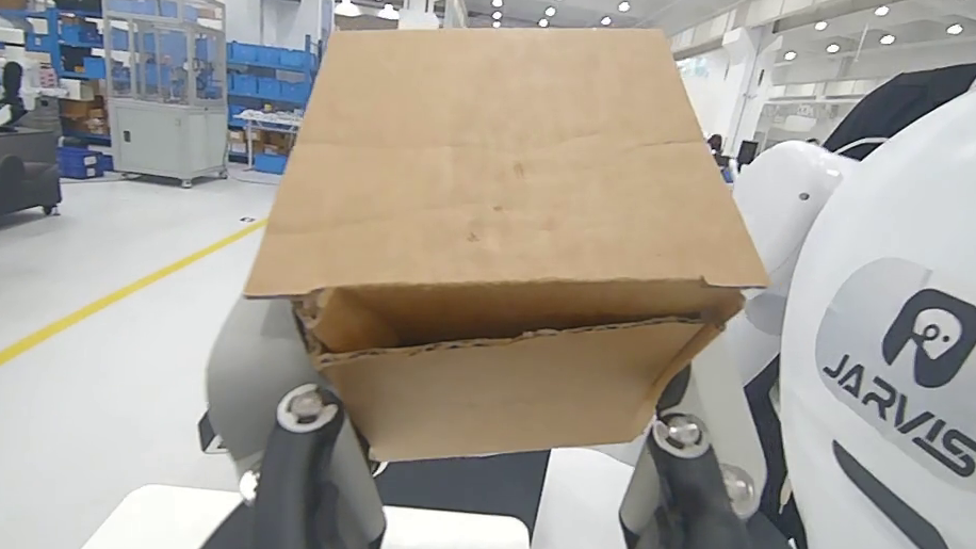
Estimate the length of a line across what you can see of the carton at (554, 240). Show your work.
Actual size ≈ 8.7 cm
Endpoints: (259, 250), (748, 234)
Apparent size = √((748 − 259)² + (250 − 234)²) = 489 px
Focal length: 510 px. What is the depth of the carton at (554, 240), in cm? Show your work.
Depth = focal length × actual size / apparent size = 510 × 8.7 / 489 = 9.1 cm
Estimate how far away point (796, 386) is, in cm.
25.5
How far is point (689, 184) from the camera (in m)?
0.099
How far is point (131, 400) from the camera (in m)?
1.996
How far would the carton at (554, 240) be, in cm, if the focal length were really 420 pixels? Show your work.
Depth = focal length × actual size / apparent size = 420 × 8.7 / 489 = 7.5 cm
